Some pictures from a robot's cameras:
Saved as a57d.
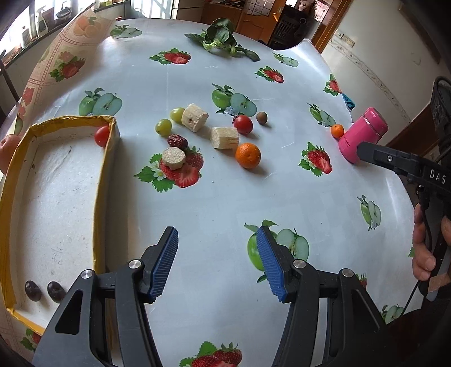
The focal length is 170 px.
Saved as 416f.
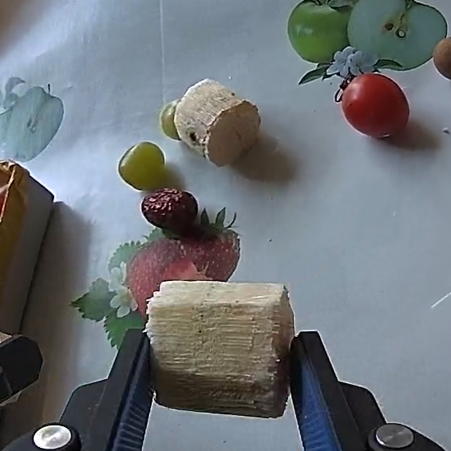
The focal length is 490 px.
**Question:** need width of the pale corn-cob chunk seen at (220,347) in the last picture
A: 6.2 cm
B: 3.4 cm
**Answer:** B

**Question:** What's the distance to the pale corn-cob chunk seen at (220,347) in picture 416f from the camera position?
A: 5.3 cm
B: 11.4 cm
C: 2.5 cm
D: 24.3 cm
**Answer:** B

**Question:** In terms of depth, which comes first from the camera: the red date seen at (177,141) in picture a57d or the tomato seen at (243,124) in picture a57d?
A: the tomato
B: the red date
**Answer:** B

